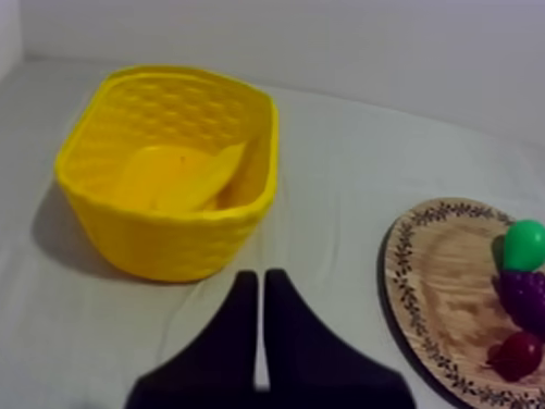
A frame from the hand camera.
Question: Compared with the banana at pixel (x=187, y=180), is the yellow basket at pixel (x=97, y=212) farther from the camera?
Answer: no

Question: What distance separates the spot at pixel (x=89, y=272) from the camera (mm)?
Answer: roughly 392 mm

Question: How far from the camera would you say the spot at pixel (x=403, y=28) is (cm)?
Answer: roughly 63.9 cm

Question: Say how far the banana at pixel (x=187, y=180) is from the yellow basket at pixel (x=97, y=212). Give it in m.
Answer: roughly 0.186 m

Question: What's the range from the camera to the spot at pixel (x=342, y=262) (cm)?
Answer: roughly 46.9 cm

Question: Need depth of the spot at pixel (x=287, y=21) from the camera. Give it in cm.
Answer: roughly 63.7 cm

